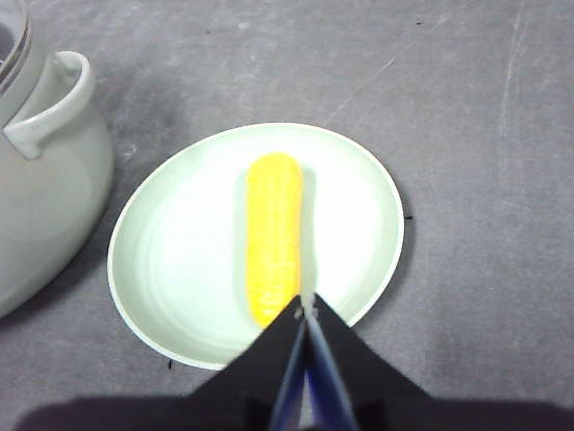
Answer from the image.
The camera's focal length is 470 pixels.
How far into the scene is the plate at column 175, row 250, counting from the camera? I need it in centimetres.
approximately 34.5 centimetres
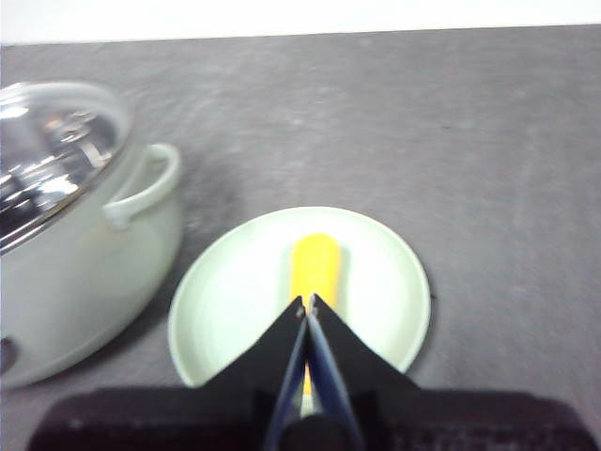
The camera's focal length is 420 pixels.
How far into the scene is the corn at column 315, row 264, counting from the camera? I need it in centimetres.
approximately 33.5 centimetres
